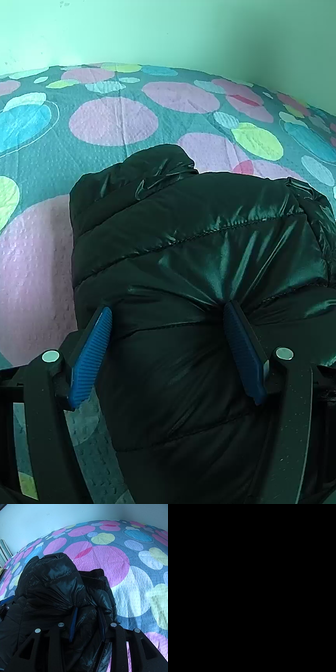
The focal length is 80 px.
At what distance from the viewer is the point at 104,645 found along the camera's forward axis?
83 mm

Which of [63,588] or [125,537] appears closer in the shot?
[63,588]

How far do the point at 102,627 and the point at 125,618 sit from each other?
66 mm

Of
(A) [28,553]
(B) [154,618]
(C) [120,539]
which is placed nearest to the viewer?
(B) [154,618]

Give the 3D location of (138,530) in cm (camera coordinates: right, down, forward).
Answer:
(29.3, -32.3, 27.5)

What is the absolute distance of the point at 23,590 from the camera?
106 mm

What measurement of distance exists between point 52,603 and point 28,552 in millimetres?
582

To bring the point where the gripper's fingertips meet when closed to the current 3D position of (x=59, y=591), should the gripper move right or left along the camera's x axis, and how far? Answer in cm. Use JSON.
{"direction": "left", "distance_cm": 4.2}

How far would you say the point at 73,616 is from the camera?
93 mm

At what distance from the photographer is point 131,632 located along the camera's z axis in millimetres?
64

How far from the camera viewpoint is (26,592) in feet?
0.339

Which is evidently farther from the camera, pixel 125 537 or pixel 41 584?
pixel 125 537

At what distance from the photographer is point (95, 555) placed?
0.224m

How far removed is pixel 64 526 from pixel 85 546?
0.480m

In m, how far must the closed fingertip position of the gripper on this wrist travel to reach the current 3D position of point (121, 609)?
0.057

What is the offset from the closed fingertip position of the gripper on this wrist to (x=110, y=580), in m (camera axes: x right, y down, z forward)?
(0.048, -0.057, 0.038)

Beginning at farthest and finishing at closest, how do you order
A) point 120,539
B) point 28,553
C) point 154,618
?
point 28,553 → point 120,539 → point 154,618

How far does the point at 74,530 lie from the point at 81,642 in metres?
0.522

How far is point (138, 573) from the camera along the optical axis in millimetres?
154

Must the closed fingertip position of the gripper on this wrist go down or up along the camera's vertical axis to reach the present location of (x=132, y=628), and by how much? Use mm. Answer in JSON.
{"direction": "down", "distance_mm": 26}

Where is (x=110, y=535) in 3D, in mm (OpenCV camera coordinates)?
(110, -229, 275)

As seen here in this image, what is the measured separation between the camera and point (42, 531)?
0.544 m

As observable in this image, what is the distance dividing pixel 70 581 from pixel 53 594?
0.102 ft

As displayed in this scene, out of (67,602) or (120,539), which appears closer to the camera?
(67,602)

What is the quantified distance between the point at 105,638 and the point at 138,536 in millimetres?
402

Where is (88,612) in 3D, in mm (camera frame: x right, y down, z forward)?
(6, 33, 103)

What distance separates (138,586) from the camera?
0.458 ft
